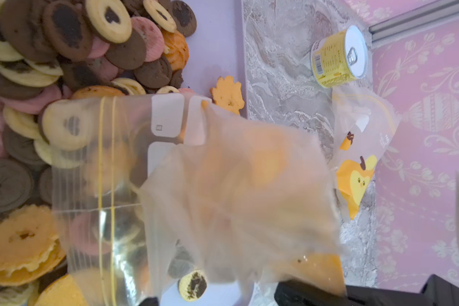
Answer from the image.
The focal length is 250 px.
The estimated width of the yellow can located at (338, 51) is 3.8 inches.
